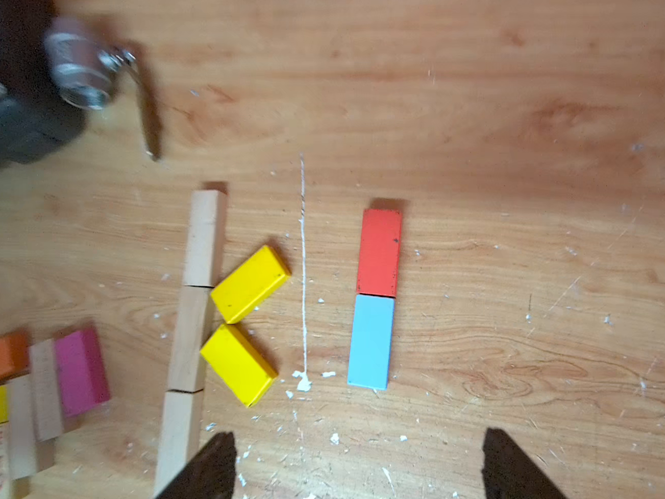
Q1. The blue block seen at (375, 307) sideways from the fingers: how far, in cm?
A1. right by 1.0 cm

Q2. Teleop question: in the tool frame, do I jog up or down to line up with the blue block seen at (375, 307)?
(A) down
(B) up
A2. (A) down

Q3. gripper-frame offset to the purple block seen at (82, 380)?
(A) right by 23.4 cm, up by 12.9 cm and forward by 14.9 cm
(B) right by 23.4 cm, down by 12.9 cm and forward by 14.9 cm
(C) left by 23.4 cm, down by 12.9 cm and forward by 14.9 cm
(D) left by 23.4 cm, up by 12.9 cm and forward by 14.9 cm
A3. (C) left by 23.4 cm, down by 12.9 cm and forward by 14.9 cm

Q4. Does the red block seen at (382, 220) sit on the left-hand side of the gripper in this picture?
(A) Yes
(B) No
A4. (B) No

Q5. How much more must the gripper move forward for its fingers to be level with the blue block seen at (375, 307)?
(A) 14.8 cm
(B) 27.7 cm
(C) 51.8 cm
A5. (A) 14.8 cm

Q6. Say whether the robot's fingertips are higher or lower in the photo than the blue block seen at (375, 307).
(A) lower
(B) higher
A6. (A) lower

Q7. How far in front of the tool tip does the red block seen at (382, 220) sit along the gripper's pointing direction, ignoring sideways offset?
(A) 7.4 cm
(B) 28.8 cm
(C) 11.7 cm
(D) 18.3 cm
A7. (D) 18.3 cm

